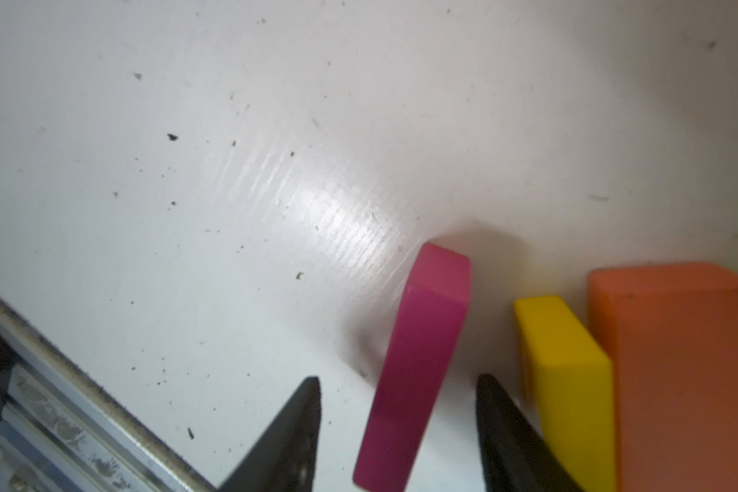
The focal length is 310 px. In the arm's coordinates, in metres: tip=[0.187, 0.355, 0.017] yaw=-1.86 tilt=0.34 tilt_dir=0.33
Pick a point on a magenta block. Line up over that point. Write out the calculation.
Magenta block: at (423, 355)
Where the gripper would land: (397, 396)
Offset right in the image ~ 0.009 m
Offset up in the image ~ 0.025 m
Image right, in the arm's axes = (cos(yaw), sin(yaw)) = (cos(-1.86), sin(-1.86)) = (-0.285, -0.958)
Image up, in the arm's axes = (-sin(yaw), cos(yaw)) = (0.958, -0.285)
Move = offset right * image right + offset up * image up = 0.009 * (-0.285, -0.958) + 0.025 * (0.958, -0.285) = (0.021, -0.016) m
Target = tip + move = (0.187, 0.355) + (0.021, -0.016) = (0.208, 0.339) m
Distance to move = sqrt(0.021**2 + (-0.016)**2) = 0.026 m
Lined up to begin with (within 0.02 m)? 0.026 >= 0.02, so no
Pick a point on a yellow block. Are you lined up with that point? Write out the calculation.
Yellow block: at (563, 380)
Where the gripper would land: (397, 396)
Offset right in the image ~ 0.040 m
Offset up in the image ~ 0.023 m
Image right, in the arm's axes = (cos(yaw), sin(yaw)) = (cos(-1.86), sin(-1.86)) = (-0.285, -0.958)
Image up, in the arm's axes = (-sin(yaw), cos(yaw)) = (0.958, -0.285)
Move = offset right * image right + offset up * image up = 0.040 * (-0.285, -0.958) + 0.023 * (0.958, -0.285) = (0.011, -0.045) m
Target = tip + move = (0.187, 0.355) + (0.011, -0.045) = (0.198, 0.310) m
Distance to move = sqrt(0.011**2 + (-0.045)**2) = 0.046 m
Lined up (within 0.02 m)? 0.046 >= 0.02, so no
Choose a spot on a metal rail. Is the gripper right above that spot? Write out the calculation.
Metal rail: at (44, 403)
Where the gripper would land: (397, 396)
Offset right in the image ~ -0.179 m
Offset up in the image ~ -0.043 m
Image right, in the arm's axes = (cos(yaw), sin(yaw)) = (cos(-1.86), sin(-1.86)) = (-0.285, -0.958)
Image up, in the arm's axes = (-sin(yaw), cos(yaw)) = (0.958, -0.285)
Move = offset right * image right + offset up * image up = -0.179 * (-0.285, -0.958) + (-0.043) * (0.958, -0.285) = (0.010, 0.184) m
Target = tip + move = (0.187, 0.355) + (0.010, 0.184) = (0.197, 0.539) m
Distance to move = sqrt(0.010**2 + 0.184**2) = 0.184 m
Lined up (within 0.02 m)? 0.184 >= 0.02, so no
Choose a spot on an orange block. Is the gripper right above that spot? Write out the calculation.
Orange block: at (677, 369)
Where the gripper would land: (397, 396)
Offset right in the image ~ 0.069 m
Offset up in the image ~ 0.021 m
Image right, in the arm's axes = (cos(yaw), sin(yaw)) = (cos(-1.86), sin(-1.86)) = (-0.285, -0.958)
Image up, in the arm's axes = (-sin(yaw), cos(yaw)) = (0.958, -0.285)
Move = offset right * image right + offset up * image up = 0.069 * (-0.285, -0.958) + 0.021 * (0.958, -0.285) = (0.000, -0.072) m
Target = tip + move = (0.187, 0.355) + (0.000, -0.072) = (0.187, 0.283) m
Distance to move = sqrt(0.000**2 + (-0.072)**2) = 0.072 m
Lined up (within 0.02 m)? 0.072 >= 0.02, so no
